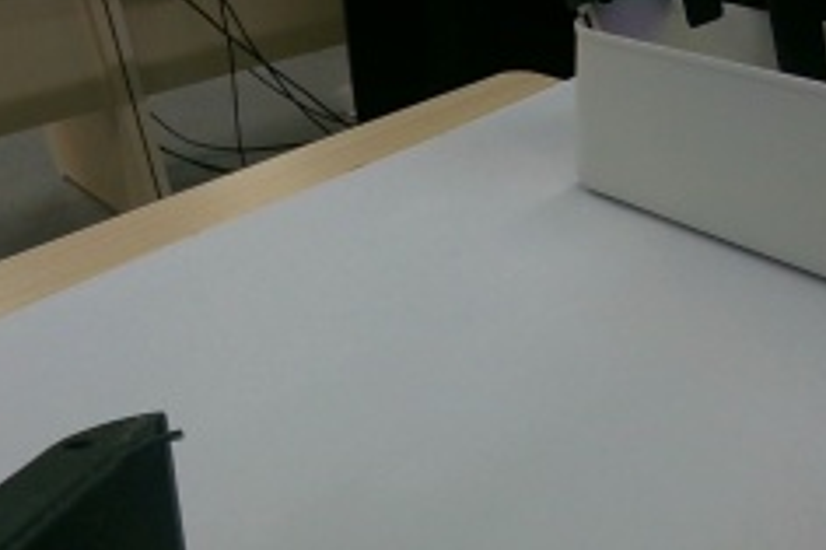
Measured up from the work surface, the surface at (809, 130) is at 3.0 inches.
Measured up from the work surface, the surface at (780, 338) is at 0.0 inches.
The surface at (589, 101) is 2.4 inches above the work surface.
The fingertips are 5.1 inches off the work surface.
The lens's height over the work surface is 8.2 inches.
